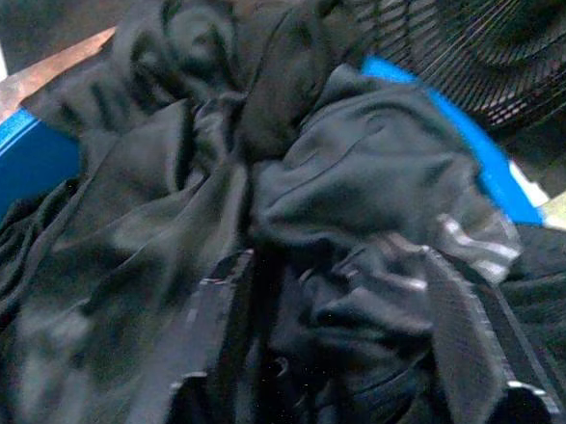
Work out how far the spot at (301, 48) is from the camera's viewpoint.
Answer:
In this image, the depth of the spot at (301, 48) is roughly 16.8 centimeters.
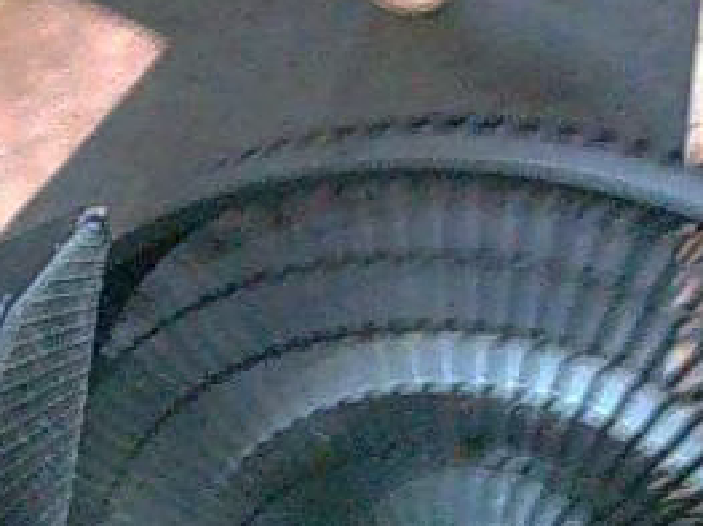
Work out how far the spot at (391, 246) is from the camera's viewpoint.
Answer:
In this image, the depth of the spot at (391, 246) is roughly 27.0 centimeters.
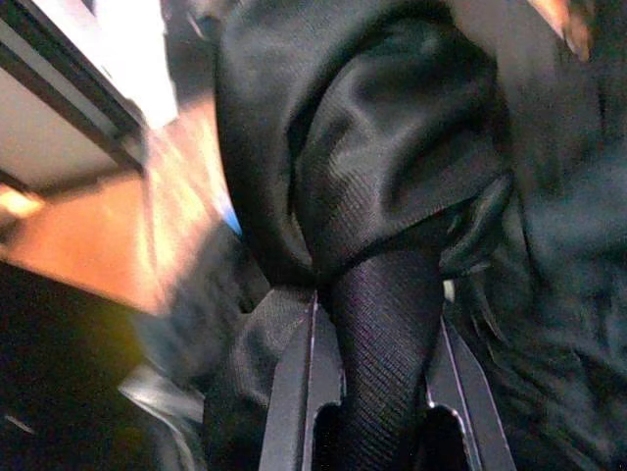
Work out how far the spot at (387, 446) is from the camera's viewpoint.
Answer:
In this image, the depth of the spot at (387, 446) is roughly 6.7 centimeters.
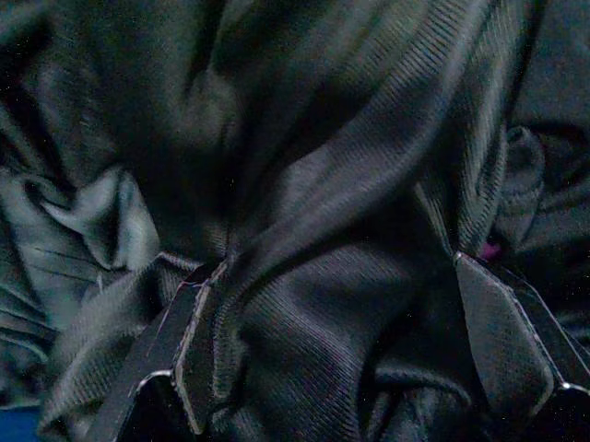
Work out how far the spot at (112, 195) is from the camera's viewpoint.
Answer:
In this image, the depth of the spot at (112, 195) is roughly 10.4 centimeters.
